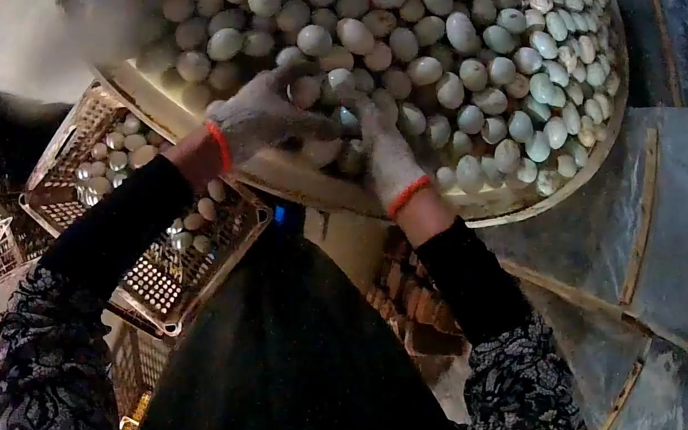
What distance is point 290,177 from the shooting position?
372 millimetres

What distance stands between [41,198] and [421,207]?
69.2 centimetres

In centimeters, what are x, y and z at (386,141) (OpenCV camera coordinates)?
(4.4, -7.3, 33.8)

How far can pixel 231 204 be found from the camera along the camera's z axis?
2.405 feet

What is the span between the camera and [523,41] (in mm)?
421

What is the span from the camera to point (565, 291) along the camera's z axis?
692mm

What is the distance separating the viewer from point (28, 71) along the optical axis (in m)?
0.502

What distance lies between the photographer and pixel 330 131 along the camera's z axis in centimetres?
36.4

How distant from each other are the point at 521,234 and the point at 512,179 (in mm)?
361

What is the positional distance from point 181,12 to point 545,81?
0.505 meters

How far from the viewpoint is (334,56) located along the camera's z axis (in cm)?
38.7

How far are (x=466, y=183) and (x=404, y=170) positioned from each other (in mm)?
153

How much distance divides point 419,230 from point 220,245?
0.530m

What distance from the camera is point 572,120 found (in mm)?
455

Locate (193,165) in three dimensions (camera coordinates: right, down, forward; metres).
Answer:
(-0.122, -0.044, 0.263)

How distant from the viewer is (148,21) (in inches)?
12.82

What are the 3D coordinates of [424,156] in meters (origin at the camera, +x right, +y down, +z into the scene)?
(0.112, -0.080, 0.459)
